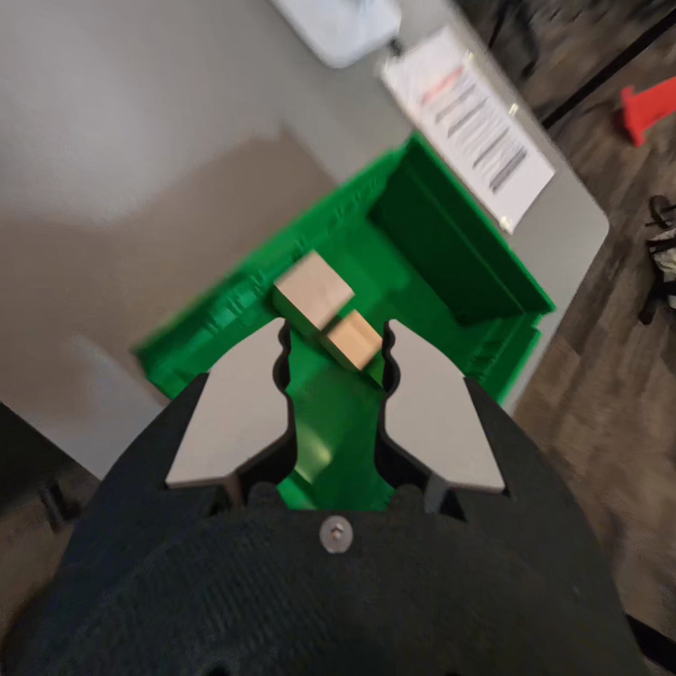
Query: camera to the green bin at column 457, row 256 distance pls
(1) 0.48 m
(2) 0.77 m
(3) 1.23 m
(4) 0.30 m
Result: (4)
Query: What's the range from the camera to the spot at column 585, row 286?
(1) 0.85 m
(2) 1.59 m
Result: (2)
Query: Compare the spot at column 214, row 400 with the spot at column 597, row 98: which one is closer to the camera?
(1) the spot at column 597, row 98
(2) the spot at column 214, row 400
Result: (2)
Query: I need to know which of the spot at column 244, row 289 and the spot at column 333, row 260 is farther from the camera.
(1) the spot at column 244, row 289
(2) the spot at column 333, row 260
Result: (2)
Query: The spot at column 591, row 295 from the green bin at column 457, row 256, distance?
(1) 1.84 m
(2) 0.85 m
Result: (1)
